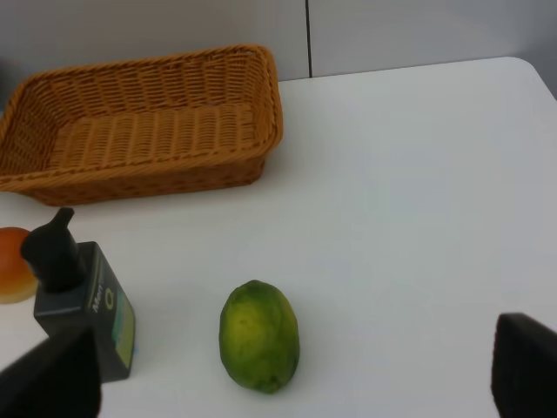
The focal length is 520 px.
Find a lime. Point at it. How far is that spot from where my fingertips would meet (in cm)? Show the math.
Where the fingertips would meet: at (297, 347), depth ≈ 12.0 cm
Lime: at (258, 334), depth ≈ 35.6 cm
Forward = object depth - fingertip depth = 35.6 - 12.0 = 23.6 cm
Right of the fingertips ≈ -1.7 cm
Down from the fingertips ≈ 5.2 cm
Distance = sqrt(forward^2 + right^2 + down^2) = sqrt(23.6^2 + (-1.7)^2 + 5.2^2) = 24.2 cm
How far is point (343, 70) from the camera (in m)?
0.665
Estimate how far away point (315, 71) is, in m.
0.666
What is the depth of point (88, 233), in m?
0.523
